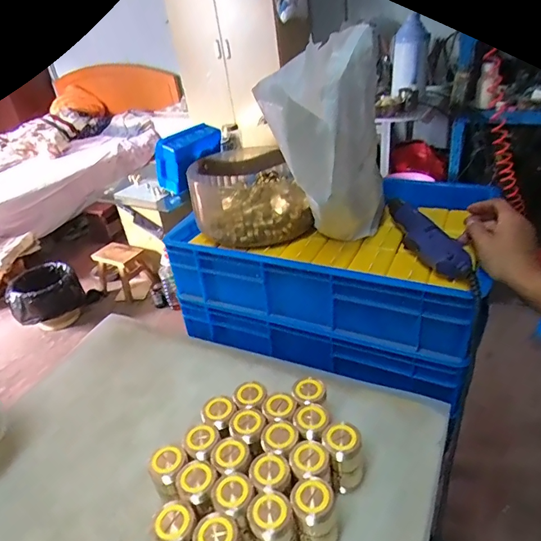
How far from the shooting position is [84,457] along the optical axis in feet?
1.788

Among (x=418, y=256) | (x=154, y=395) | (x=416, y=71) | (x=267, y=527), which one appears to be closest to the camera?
(x=267, y=527)

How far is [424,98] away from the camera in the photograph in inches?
80.52

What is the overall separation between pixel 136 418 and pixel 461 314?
0.454 meters

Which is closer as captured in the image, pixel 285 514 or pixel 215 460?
pixel 285 514

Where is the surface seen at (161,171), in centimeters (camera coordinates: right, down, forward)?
(-53.6, -48.6, 208.0)

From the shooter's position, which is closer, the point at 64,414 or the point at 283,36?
the point at 64,414

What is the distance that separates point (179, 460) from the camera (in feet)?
1.499

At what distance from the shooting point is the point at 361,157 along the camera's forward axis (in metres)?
0.561

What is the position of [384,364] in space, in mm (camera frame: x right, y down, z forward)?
(166, 137, 618)

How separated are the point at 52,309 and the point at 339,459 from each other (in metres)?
2.057

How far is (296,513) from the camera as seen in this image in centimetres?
40.1

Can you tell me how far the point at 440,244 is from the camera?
1.782ft

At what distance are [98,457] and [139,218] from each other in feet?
6.251

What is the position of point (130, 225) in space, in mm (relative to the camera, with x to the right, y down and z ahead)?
(-774, -248, 2353)

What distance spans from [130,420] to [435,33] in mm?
1646

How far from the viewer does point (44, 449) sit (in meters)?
0.557

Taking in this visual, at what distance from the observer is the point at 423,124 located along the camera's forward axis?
87.77 inches

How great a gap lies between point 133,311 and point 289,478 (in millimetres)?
2125

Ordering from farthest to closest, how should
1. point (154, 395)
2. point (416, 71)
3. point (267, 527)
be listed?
point (416, 71) → point (154, 395) → point (267, 527)

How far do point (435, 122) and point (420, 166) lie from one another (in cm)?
31.2

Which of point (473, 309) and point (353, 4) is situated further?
point (353, 4)

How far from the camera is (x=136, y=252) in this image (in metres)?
2.335
